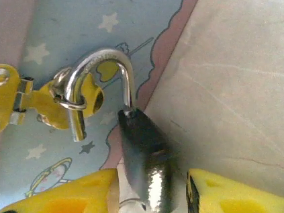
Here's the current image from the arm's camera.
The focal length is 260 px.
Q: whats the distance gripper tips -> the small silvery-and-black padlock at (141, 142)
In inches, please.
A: 0.6 in
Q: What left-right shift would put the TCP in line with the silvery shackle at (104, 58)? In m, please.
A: 0.015 m to the left
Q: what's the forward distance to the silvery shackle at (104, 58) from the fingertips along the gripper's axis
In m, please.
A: 0.008 m
